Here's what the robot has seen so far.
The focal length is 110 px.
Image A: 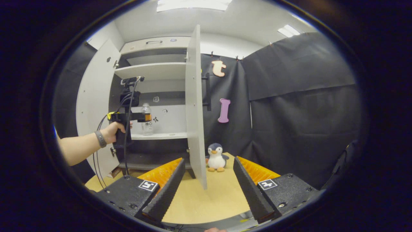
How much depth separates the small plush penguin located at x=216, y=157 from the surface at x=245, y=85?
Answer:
43.1 cm
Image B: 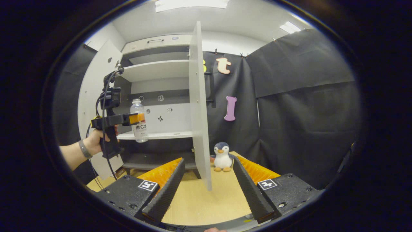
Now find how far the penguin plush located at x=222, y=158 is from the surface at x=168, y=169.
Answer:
68.5 cm
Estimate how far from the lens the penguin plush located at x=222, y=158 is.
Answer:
71.6 cm
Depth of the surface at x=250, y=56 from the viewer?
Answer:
103.0 cm
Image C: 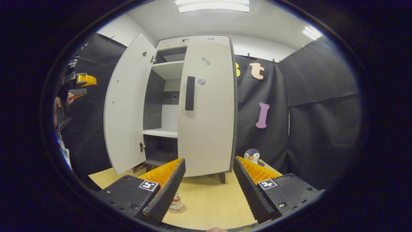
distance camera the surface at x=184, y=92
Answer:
42.4 cm
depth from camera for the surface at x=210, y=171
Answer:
45.4 cm
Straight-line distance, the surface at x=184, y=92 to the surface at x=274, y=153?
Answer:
118.9 cm
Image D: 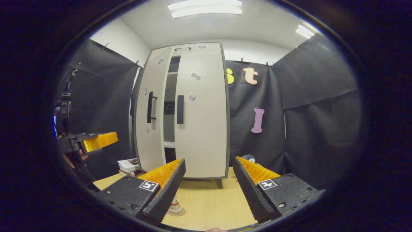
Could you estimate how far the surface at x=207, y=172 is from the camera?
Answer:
47.3 cm
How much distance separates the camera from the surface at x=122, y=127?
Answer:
76.9 cm
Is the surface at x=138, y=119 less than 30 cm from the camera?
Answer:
no
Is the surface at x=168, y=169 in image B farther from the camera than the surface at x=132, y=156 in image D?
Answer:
no
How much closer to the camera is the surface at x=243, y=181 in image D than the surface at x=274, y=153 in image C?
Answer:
85.3 cm
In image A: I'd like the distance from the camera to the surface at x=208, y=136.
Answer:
112.0 cm
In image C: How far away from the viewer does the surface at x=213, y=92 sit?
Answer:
46.1 cm
